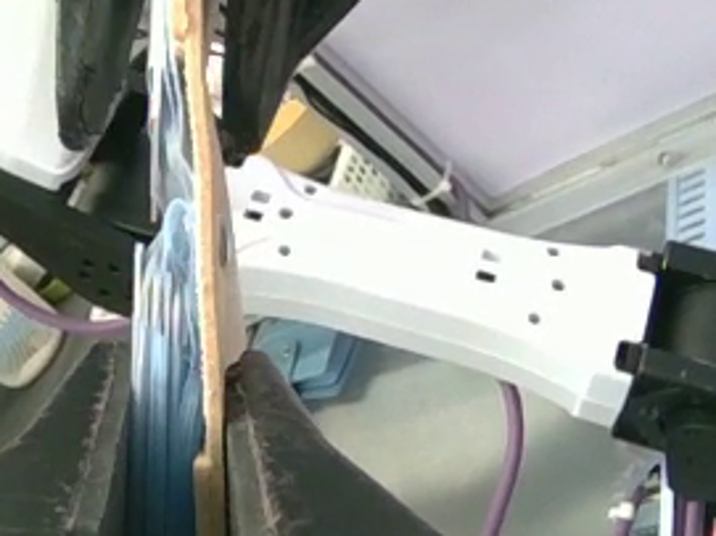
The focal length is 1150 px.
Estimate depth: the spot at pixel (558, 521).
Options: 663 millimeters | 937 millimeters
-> 663 millimeters
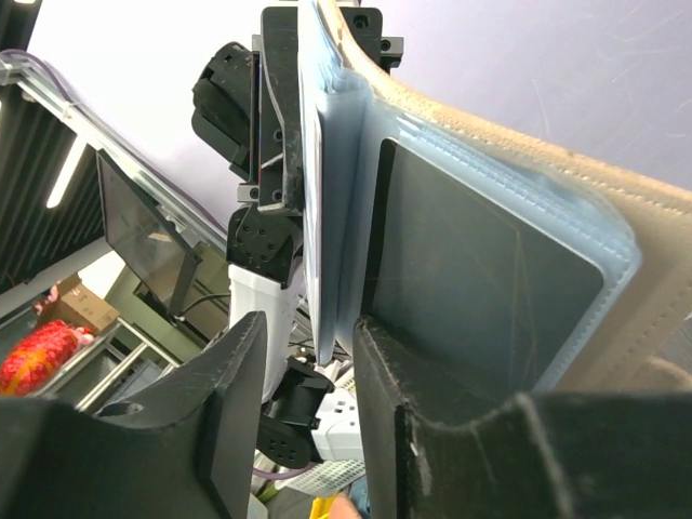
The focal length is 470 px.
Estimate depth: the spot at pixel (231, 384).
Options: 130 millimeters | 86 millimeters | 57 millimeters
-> 86 millimeters
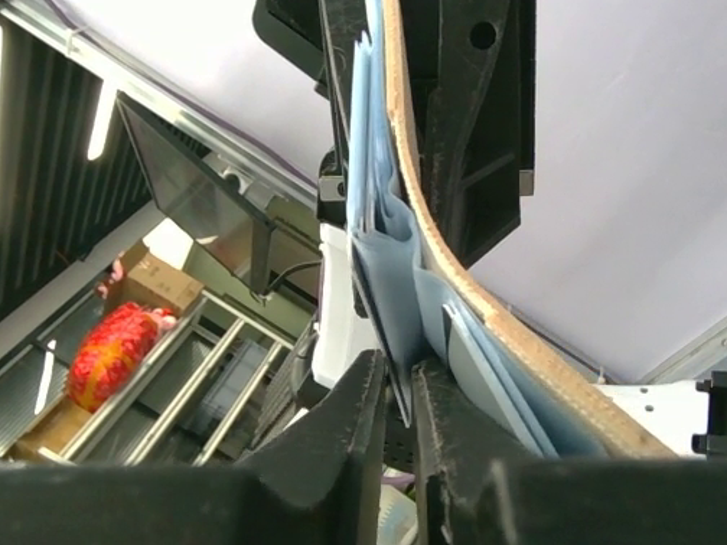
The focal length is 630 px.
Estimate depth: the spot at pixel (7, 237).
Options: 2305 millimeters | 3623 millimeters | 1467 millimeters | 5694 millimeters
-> 3623 millimeters
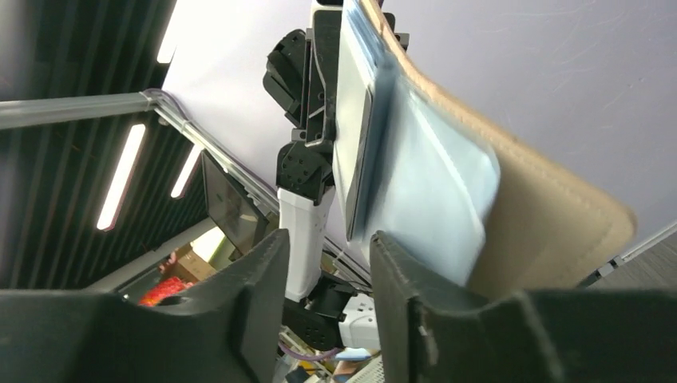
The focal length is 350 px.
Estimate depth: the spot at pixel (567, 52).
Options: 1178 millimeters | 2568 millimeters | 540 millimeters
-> 540 millimeters
